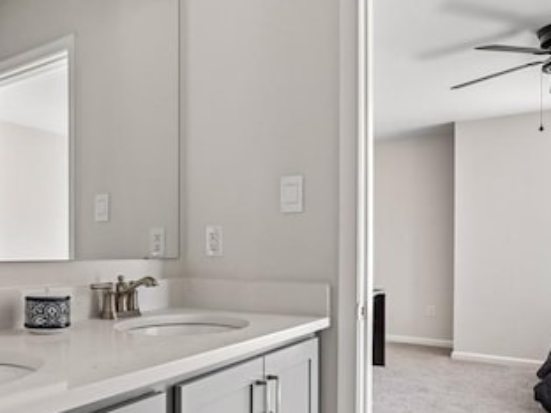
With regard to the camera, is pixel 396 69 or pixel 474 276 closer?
pixel 396 69

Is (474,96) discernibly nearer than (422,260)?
Yes

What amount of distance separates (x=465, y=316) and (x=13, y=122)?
516 cm

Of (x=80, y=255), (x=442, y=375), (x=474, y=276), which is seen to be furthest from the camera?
(x=474, y=276)

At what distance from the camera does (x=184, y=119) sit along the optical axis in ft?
6.50

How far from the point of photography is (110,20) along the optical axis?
69.7 inches

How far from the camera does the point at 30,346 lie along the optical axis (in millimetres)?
1040

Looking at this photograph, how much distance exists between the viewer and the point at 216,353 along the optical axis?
1.09 metres

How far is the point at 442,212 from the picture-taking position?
6.17m

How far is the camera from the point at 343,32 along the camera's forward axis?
1703 millimetres

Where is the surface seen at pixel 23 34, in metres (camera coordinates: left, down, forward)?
(0.71, -0.49, 1.41)

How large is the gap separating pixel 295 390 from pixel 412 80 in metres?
3.27

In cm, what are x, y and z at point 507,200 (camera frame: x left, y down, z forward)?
(-212, -3, 559)

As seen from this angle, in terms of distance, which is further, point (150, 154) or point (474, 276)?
point (474, 276)

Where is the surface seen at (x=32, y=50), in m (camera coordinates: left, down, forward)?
(0.70, -0.45, 1.44)

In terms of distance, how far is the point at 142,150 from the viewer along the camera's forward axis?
185 cm

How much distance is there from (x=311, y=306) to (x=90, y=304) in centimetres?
69

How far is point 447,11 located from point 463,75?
120 centimetres

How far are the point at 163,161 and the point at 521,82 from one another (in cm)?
342

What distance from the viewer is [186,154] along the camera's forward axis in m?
1.96

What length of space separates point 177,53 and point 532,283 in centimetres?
455

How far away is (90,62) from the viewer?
168cm

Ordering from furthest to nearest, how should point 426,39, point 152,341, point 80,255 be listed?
1. point 426,39
2. point 80,255
3. point 152,341
